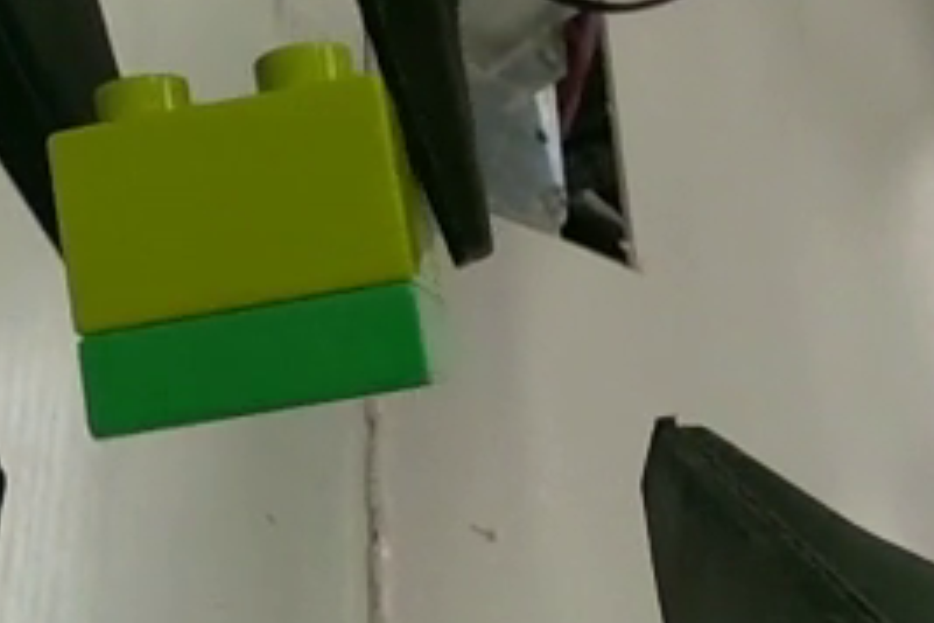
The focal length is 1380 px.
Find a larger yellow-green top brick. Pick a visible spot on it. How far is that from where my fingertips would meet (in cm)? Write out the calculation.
Where the fingertips would meet: pixel (314, 459), depth ≈ 14.9 cm
Larger yellow-green top brick: pixel (267, 197), depth ≈ 12.5 cm
Forward = object depth - fingertip depth = 12.5 - 14.9 = -2.4 cm
Right of the fingertips ≈ -0.3 cm
Down from the fingertips ≈ -2.7 cm
Distance = √(forward² + right² + down²) = √((-2.4)² + (-0.3)² + (-2.7)²) = 3.6 cm
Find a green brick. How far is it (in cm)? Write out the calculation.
Position in the image: (358, 341)
Opposite edges: (87, 389), (432, 331)
Apparent size = √((432 - 87)² + (389 - 331)²) = 350 px
Actual size ≈ 3.2 cm
Distance from the camera = focal length · actual size / apparent size = 1380 · 3.2 / 350 = 12.6 cm
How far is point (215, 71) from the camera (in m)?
0.445
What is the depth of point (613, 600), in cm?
45.9
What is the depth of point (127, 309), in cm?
12.5
